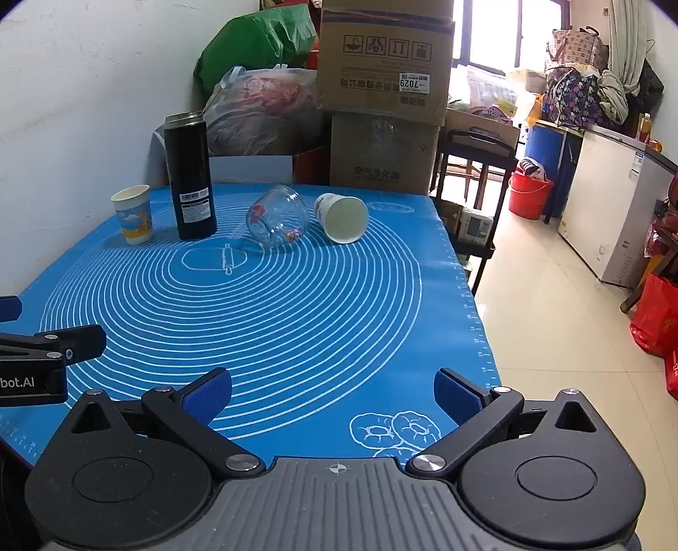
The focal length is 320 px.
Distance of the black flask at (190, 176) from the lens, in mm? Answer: 407 mm
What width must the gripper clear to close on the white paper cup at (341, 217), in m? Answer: 0.078 m
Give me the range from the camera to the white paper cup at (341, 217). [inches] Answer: 17.5 in
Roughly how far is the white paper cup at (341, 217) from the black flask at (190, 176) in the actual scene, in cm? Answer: 23.5 cm
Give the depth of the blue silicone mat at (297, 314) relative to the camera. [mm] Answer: 334 mm
